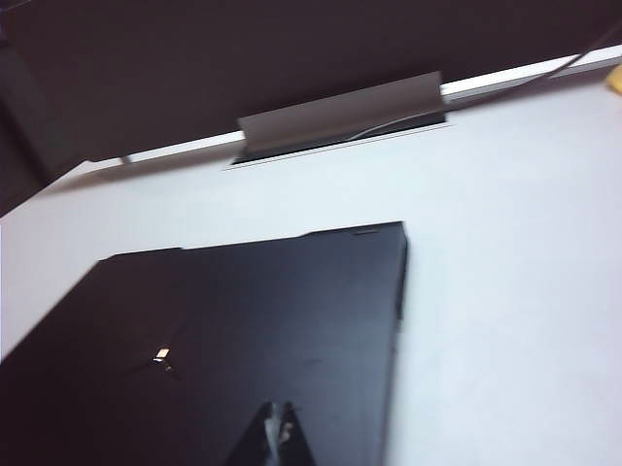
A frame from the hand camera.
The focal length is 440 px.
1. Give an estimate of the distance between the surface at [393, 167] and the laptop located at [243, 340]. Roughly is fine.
About 34 centimetres.
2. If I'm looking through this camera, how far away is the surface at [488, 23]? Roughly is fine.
About 69 centimetres.
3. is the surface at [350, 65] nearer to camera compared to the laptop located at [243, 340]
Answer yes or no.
No.
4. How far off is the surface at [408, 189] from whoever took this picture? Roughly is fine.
About 52 centimetres.
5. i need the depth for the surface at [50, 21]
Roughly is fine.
About 79 centimetres.
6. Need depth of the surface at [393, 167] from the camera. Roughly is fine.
About 59 centimetres.
